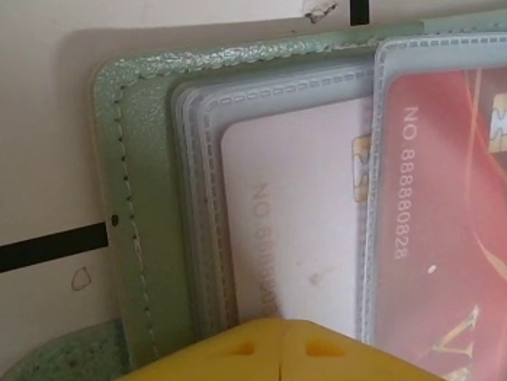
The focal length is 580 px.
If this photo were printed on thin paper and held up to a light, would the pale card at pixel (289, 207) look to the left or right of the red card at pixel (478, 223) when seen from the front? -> left
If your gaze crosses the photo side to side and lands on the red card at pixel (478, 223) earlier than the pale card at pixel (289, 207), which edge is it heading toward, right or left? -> left
